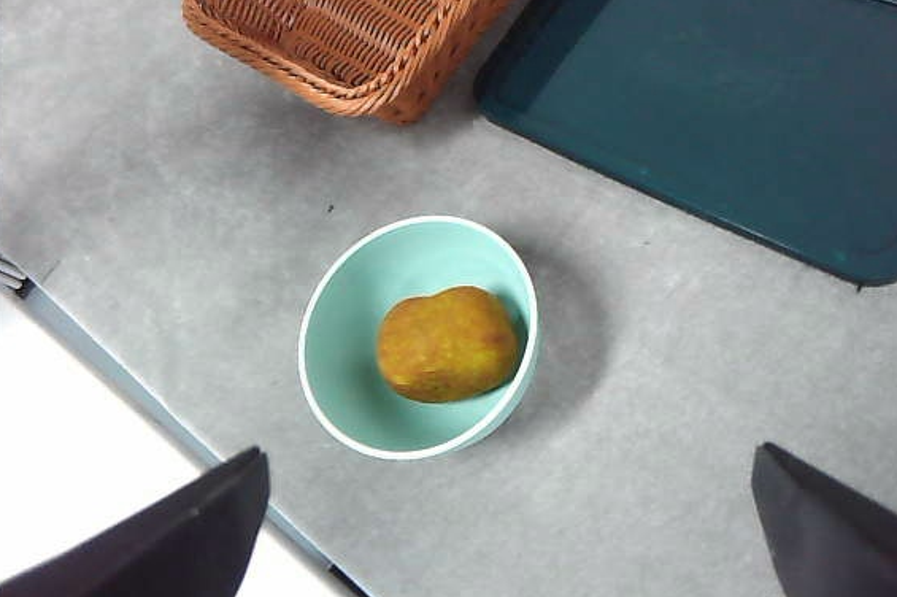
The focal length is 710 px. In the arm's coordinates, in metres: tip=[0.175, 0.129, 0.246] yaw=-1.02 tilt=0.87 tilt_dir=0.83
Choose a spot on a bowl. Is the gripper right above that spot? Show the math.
Bowl: at (353, 354)
Where the gripper would land: (670, 580)
Error right in the image ≈ -0.148 m
Error up in the image ≈ 0.109 m
Image right, in the arm's axes = (cos(yaw), sin(yaw)) = (cos(-1.02), sin(-1.02)) = (0.523, -0.852)
Image up, in the arm's axes = (-sin(yaw), cos(yaw)) = (0.852, 0.523)
Move = error right × image right + error up × image up = -0.148 × (0.523, -0.852) + 0.109 × (0.852, 0.523) = (0.015, 0.183) m
Target = tip + move = (0.175, 0.129) + (0.015, 0.183) = (0.190, 0.312) m
Distance to move = √(0.015² + 0.183²) = 0.184 m
Lined up (within 0.02 m)? 0.184 ≥ 0.02, so no
